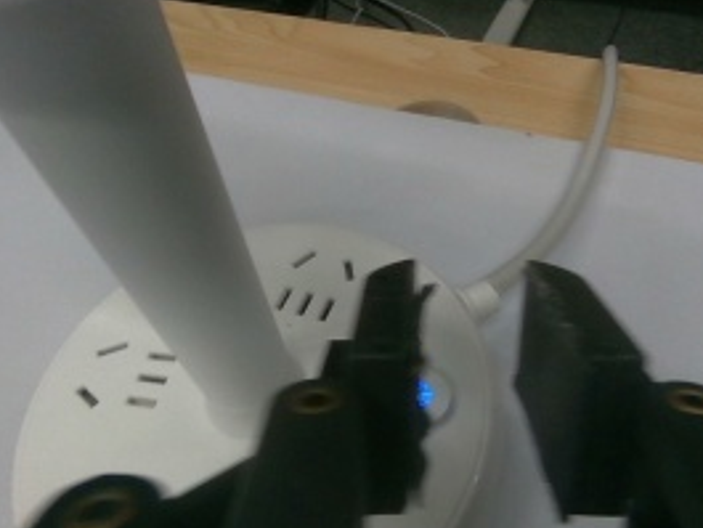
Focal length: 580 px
(1) what depth is the stem near x=120, y=163 at
Answer in centimeters.
Solution: about 7.9 cm
(2) Depth of the spot at x=515, y=22 from the viewer in centimeters?
Solution: about 140.1 cm
